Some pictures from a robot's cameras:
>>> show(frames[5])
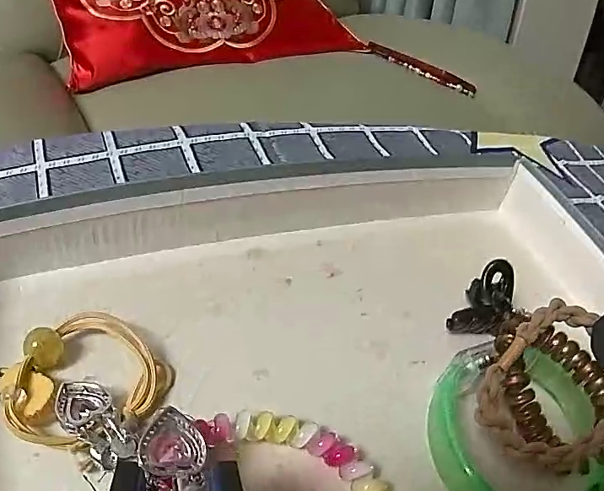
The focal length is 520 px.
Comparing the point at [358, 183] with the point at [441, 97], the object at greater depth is the point at [441, 97].
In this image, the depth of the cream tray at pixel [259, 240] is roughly 22.2 cm.
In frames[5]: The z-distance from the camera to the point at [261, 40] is 66.8 cm.
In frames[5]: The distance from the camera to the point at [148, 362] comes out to 15.6 cm.
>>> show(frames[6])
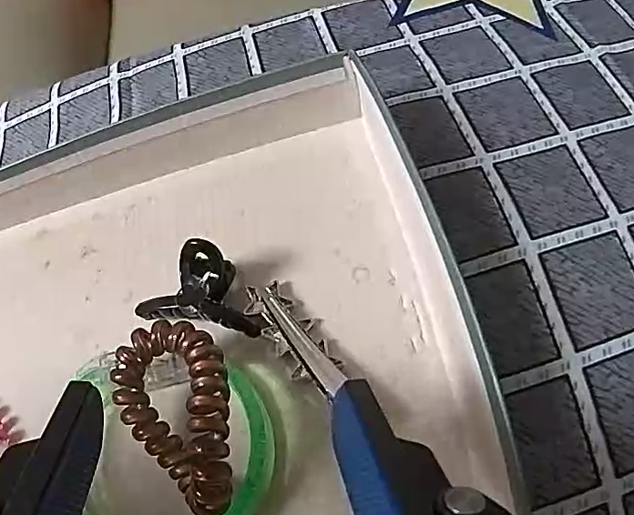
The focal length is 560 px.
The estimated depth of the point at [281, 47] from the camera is 27.6 cm.
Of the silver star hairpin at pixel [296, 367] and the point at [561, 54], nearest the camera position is the silver star hairpin at pixel [296, 367].
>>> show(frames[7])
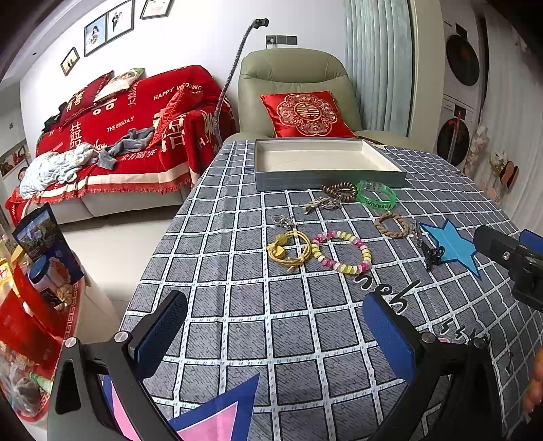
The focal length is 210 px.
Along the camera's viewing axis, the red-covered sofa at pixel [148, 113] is 120.5 cm out.
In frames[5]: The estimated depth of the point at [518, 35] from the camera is 94.9 cm.
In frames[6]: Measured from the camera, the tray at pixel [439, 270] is 16.3 cm away.
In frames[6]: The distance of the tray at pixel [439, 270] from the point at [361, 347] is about 3.7 cm.
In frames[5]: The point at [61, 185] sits 24.4 cm from the camera.
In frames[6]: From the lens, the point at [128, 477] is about 16.6 cm away.
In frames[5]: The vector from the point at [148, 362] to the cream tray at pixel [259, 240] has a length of 8.2 cm.
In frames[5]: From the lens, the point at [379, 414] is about 16.6 cm away.
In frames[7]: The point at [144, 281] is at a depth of 20.6 cm.
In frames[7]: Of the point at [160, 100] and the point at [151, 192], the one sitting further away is the point at [160, 100].
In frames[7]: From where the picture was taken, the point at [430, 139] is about 99.9 cm away.
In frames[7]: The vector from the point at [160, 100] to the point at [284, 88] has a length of 94.0 cm.
